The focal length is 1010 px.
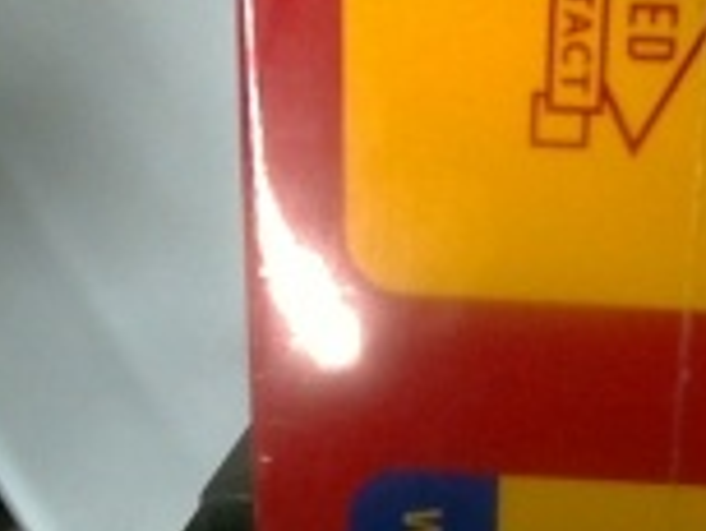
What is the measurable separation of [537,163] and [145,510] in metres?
0.184

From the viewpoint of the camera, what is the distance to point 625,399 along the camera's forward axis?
0.060 metres

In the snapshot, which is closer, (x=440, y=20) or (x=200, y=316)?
(x=440, y=20)

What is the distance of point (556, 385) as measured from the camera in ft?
0.201

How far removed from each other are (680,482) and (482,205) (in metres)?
0.021

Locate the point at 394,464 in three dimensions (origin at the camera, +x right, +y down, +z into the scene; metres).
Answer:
(0.003, 0.013, 0.065)

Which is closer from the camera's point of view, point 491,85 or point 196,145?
point 491,85

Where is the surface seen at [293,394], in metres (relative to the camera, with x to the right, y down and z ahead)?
(-0.004, 0.008, 0.066)

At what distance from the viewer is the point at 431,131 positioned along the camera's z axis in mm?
61

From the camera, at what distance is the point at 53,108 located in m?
0.241

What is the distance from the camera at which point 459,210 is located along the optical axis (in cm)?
6.1

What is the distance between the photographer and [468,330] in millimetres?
62

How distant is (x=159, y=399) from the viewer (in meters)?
0.223

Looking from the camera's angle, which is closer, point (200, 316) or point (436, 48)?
point (436, 48)

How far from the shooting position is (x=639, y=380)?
60 millimetres

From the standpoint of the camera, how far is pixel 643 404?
60mm

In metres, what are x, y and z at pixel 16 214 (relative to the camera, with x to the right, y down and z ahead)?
(-0.074, -0.011, 0.247)

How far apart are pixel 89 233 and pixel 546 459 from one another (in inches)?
7.33

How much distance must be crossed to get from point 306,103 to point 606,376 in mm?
25
